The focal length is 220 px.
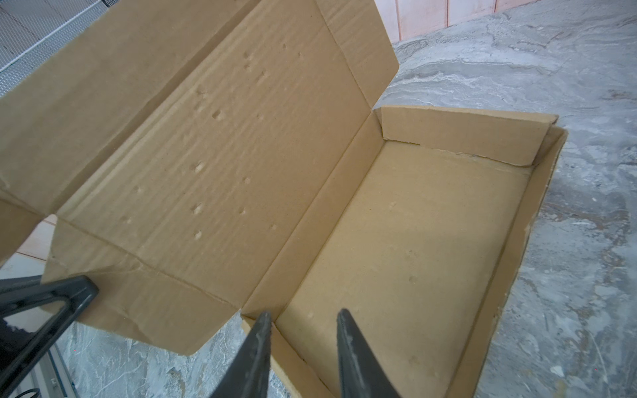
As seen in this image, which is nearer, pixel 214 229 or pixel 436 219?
pixel 214 229

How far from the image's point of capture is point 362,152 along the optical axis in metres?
0.280

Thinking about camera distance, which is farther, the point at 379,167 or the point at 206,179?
the point at 379,167

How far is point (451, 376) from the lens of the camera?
0.172m

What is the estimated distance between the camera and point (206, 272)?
192mm

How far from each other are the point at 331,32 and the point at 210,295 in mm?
254

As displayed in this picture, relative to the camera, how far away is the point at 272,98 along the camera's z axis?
18.9 cm

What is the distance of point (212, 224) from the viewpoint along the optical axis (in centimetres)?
18.5

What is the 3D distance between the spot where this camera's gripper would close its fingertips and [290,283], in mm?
168

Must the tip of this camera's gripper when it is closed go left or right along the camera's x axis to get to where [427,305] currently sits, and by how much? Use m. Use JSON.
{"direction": "right", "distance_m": 0.114}

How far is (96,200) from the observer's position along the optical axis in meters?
0.140

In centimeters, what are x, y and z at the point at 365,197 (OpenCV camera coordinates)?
(7.9, 0.4, 28.1)

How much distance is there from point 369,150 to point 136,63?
24.2 cm

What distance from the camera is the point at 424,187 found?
0.833 feet

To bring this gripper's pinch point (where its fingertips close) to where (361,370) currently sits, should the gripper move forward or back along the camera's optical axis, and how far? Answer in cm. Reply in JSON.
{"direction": "back", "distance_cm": 3.2}

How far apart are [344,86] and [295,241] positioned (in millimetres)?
164

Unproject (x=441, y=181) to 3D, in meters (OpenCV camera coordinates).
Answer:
(0.154, -0.013, 0.248)

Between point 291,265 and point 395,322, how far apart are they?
4.48 inches

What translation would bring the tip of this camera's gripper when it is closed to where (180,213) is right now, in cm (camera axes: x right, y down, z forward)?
(-9.1, -3.7, 7.4)

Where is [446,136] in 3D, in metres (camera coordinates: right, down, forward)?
(0.158, -0.060, 0.245)

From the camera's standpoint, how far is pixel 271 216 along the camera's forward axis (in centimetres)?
21.8

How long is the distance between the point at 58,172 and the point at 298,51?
0.184 m

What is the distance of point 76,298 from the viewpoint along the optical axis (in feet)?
0.459

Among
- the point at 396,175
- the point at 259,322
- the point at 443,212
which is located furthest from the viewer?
the point at 396,175

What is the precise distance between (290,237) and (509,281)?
0.598 feet

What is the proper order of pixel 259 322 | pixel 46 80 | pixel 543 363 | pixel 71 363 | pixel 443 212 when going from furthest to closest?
pixel 71 363 → pixel 443 212 → pixel 543 363 → pixel 46 80 → pixel 259 322

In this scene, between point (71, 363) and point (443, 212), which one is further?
point (71, 363)
